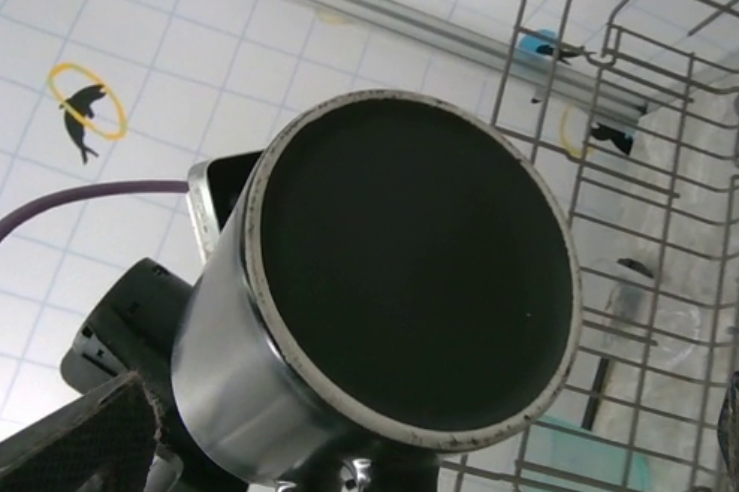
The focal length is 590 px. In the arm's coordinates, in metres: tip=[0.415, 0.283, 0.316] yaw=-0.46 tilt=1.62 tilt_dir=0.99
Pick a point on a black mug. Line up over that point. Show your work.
Black mug: at (382, 325)
Where the gripper would land: (435, 404)
Offset right in the picture: about -0.001 m
Offset up in the picture: about 0.020 m
Picture right, in the arm's axes = (cos(yaw), sin(yaw)) = (cos(-0.46), sin(-0.46)) = (0.896, -0.444)
Picture up, in the arm's axes = (-sin(yaw), cos(yaw)) = (0.444, 0.896)
Move = offset right * picture right + offset up * picture up = -0.001 * (0.896, -0.444) + 0.020 * (0.444, 0.896) = (0.008, 0.018) m
New position = tip + move = (0.415, 0.283) + (0.008, 0.018) = (0.423, 0.301) m
Distance to move = sqrt(0.008^2 + 0.018^2) = 0.01970 m
Already lined up (within 0.02 m)? 0.01970 < 0.02, so yes
